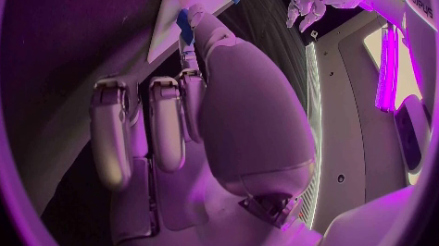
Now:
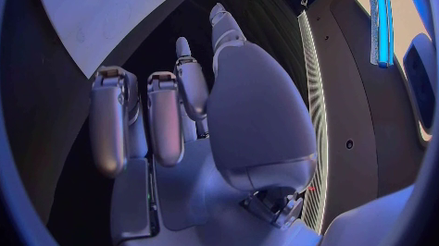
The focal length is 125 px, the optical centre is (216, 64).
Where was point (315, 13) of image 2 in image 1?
[323, 47]
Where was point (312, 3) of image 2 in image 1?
[321, 37]
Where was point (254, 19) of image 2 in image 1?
[270, 41]
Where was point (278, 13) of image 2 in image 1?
[290, 39]
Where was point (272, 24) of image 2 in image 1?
[284, 49]
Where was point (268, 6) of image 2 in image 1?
[282, 31]
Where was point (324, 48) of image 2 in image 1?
[327, 83]
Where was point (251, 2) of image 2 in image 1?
[269, 23]
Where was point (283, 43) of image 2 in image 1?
[292, 70]
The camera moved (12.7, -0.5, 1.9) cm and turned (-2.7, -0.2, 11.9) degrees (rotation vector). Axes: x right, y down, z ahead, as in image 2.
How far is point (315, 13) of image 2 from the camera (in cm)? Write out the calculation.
In image 1: (323, 47)
Lens distortion: too large to triangulate
Depth by eye ≈ 225.6 cm
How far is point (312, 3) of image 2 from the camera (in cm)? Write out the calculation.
In image 1: (321, 37)
Lens distortion: too large to triangulate
Depth by eye ≈ 249.3 cm
